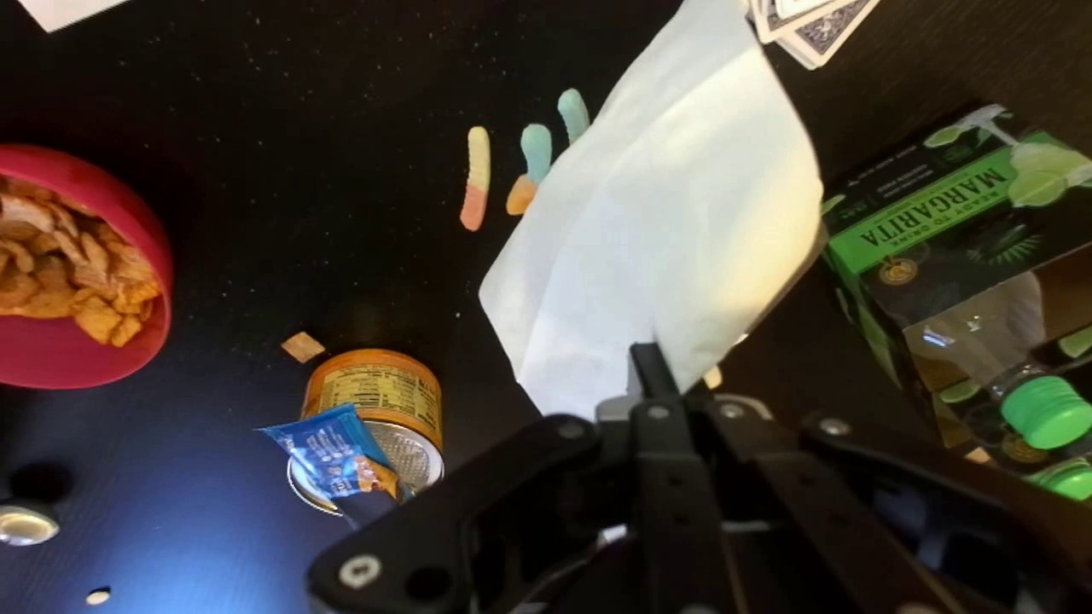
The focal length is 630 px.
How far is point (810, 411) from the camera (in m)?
0.485
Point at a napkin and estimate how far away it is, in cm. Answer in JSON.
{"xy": [665, 214], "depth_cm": 16.3}
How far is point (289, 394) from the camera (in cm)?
39.8
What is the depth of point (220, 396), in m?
0.390
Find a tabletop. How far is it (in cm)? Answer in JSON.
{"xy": [195, 512], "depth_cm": 45.5}
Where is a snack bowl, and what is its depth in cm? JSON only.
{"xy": [59, 363], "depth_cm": 31.2}
